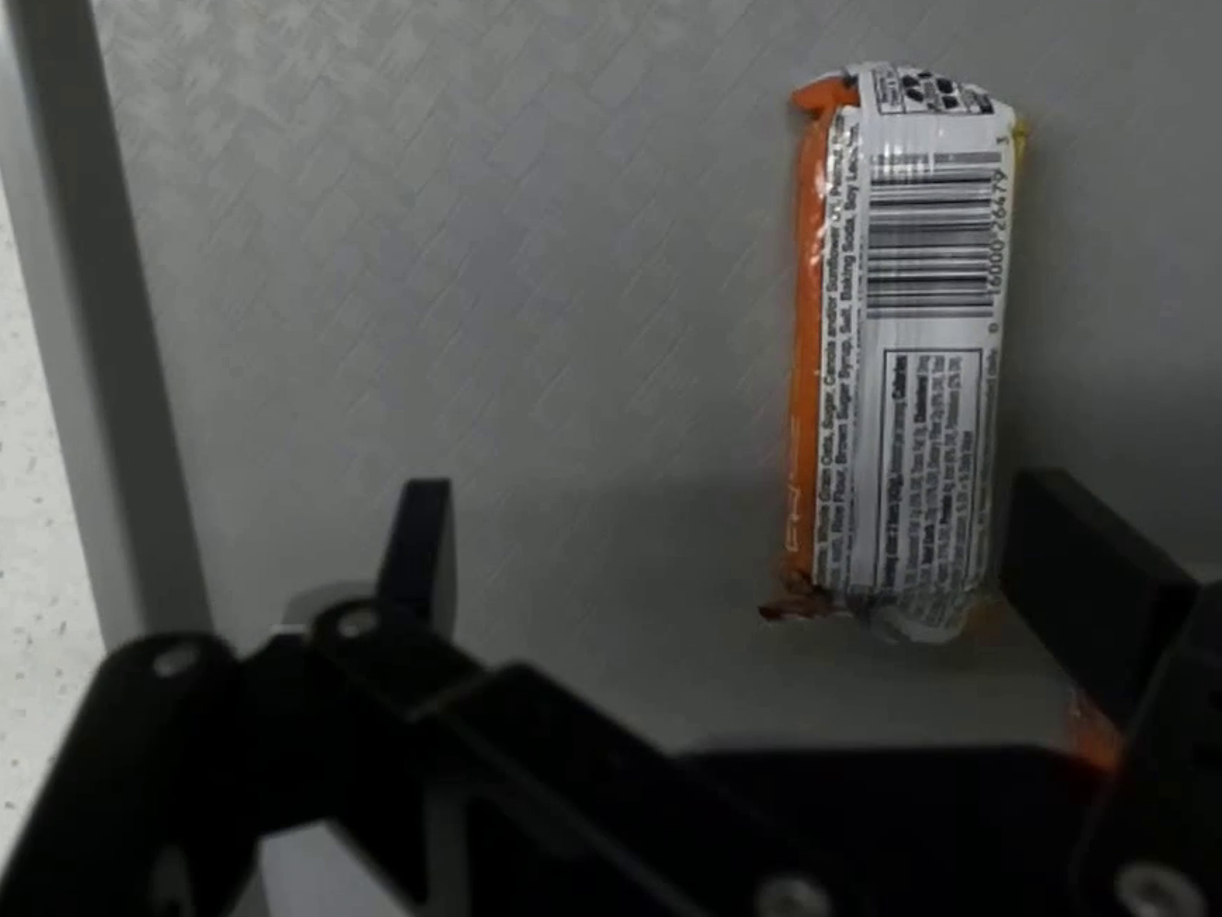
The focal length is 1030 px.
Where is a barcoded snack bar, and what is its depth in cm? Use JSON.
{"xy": [912, 140], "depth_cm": 19.9}
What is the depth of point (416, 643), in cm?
10.8
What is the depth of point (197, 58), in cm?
22.9
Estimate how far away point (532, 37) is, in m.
0.224
